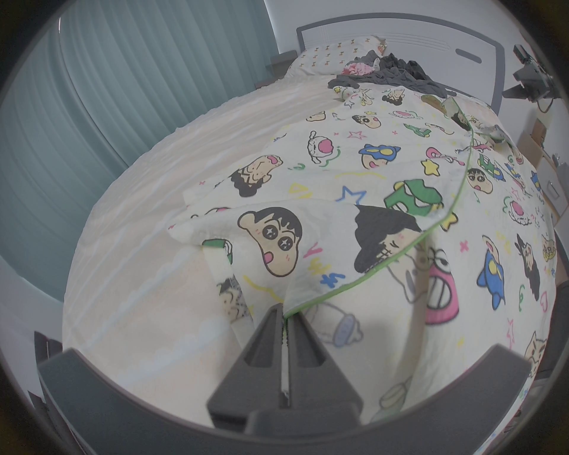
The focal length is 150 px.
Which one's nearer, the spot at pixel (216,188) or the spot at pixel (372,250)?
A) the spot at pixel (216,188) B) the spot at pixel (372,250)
B) the spot at pixel (372,250)

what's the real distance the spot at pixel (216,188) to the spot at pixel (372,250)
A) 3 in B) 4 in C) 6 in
C) 6 in

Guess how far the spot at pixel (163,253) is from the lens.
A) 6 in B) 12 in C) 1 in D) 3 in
A) 6 in

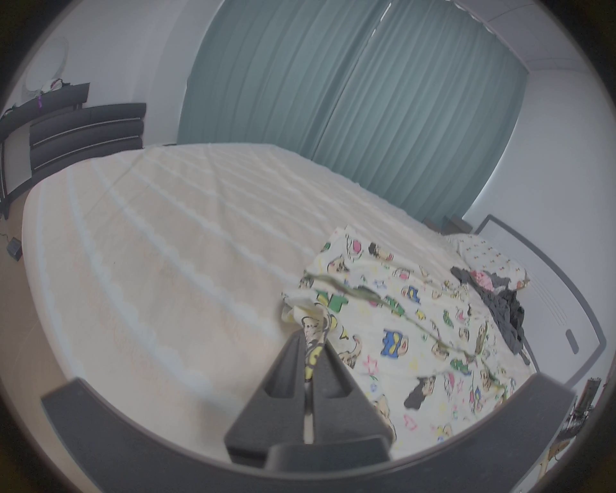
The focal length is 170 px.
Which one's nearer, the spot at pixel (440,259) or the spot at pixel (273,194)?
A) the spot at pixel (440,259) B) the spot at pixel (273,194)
B) the spot at pixel (273,194)

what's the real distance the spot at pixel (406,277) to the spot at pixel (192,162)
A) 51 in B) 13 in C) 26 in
C) 26 in

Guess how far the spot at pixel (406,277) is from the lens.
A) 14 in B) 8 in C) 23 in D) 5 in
A) 14 in

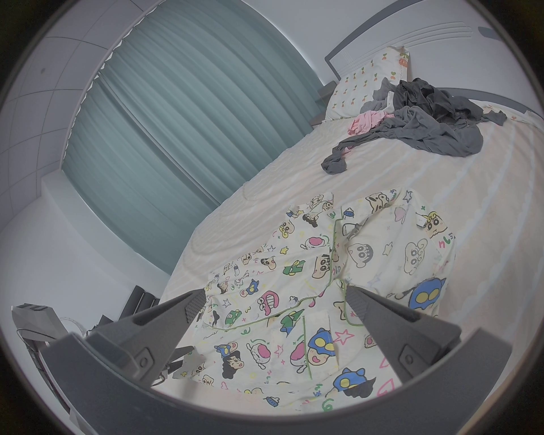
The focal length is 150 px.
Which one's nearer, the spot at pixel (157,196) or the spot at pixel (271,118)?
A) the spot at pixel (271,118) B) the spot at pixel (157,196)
A) the spot at pixel (271,118)

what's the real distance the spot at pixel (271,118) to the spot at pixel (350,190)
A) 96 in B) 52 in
B) 52 in

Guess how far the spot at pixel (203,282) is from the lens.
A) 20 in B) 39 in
A) 20 in

